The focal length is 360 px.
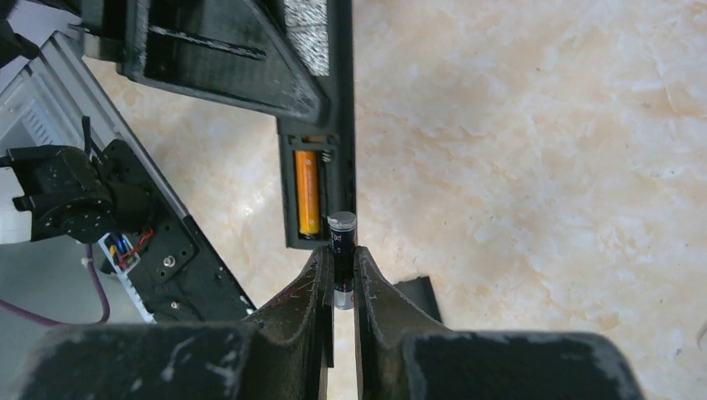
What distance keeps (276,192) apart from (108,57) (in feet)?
0.912

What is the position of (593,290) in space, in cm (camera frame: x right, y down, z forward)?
(22.4, 8.2, 33.3)

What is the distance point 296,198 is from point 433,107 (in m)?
0.252

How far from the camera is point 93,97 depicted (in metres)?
0.500

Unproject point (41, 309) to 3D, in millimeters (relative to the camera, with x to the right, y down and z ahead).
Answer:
(-435, 149, 496)

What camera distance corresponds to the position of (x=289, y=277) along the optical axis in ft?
1.347

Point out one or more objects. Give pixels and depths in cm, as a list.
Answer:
- dark battery (341, 250): 13.6 cm
- orange battery (307, 192): 17.6 cm

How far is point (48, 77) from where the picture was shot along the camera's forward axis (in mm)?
524

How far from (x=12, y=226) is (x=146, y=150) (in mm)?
189

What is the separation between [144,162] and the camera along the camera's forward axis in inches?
18.51

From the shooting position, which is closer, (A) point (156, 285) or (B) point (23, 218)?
(B) point (23, 218)

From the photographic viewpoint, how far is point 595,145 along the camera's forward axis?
341mm

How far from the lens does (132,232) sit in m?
0.442

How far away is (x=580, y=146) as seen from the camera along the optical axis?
0.344 meters

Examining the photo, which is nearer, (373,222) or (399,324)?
(399,324)

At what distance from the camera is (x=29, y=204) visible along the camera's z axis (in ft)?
1.019

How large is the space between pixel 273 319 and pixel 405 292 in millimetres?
309

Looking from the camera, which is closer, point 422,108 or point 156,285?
point 422,108
